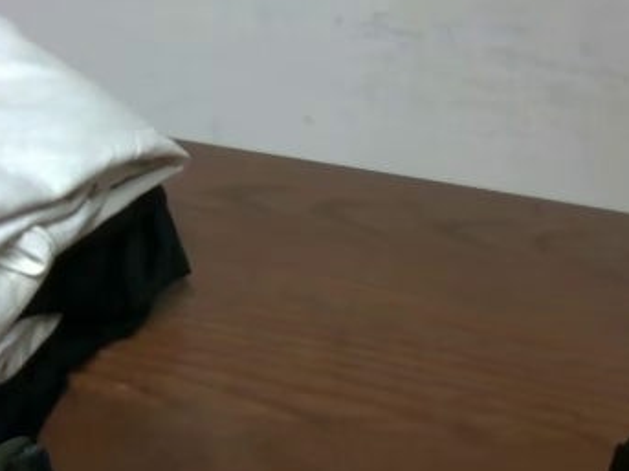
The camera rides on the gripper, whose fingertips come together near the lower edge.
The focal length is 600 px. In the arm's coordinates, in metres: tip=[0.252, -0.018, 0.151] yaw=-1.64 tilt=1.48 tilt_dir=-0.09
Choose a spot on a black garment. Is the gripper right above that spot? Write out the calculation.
Black garment: pixel (107, 279)
Going straight down, the gripper lands: below the image
Offset right in the image ≈ -0.097 m
Offset up in the image ≈ 0.197 m
Image right, in the arm's axes = (cos(yaw), sin(yaw)) = (cos(-1.64), sin(-1.64)) = (-0.069, -0.998)
Image up, in the arm's axes = (-sin(yaw), cos(yaw)) = (0.998, -0.069)
Move = offset right * image right + offset up * image up = -0.097 * (-0.069, -0.998) + 0.197 * (0.998, -0.069) = (0.203, 0.083) m
New position = tip + move = (0.252, -0.018) + (0.203, 0.083) = (0.455, 0.065) m
Distance to move = sqrt(0.203^2 + 0.083^2) = 0.219 m
Lined up (within 0.02 m)? 0.219 >= 0.02, so no
